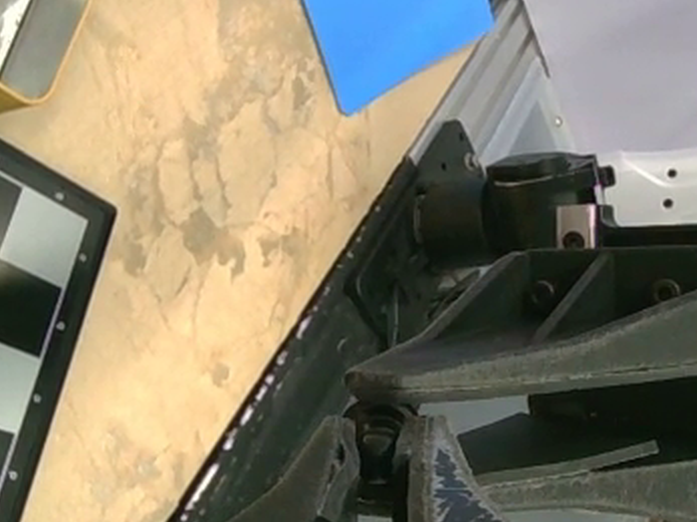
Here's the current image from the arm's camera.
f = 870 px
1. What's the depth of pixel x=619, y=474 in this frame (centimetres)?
roughly 15.8 cm
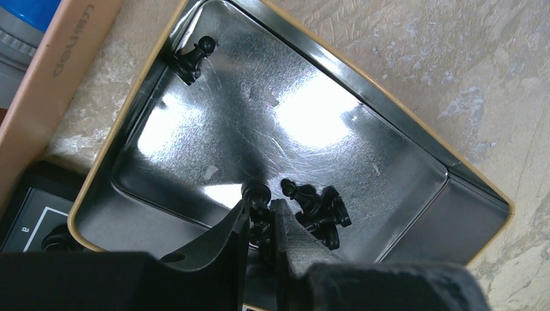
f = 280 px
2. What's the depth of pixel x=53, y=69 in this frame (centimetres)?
roughly 10.1 cm
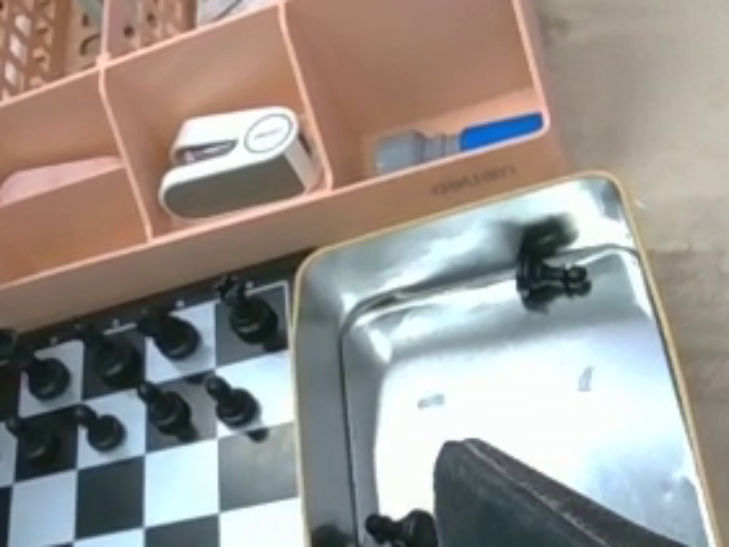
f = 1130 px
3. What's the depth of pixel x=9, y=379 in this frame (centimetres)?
roughly 48.5 cm
